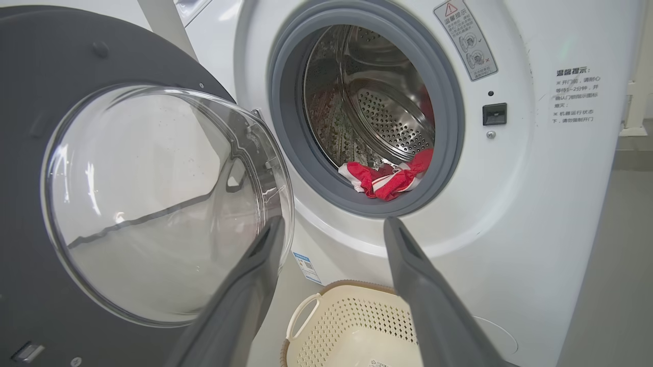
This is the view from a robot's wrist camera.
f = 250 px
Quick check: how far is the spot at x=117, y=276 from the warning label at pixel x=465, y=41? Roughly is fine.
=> Roughly 15 in.
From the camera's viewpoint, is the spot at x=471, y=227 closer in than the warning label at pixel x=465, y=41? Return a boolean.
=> False
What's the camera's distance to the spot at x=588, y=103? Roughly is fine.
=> Roughly 7 in.
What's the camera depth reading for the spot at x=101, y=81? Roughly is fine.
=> Roughly 8 in.
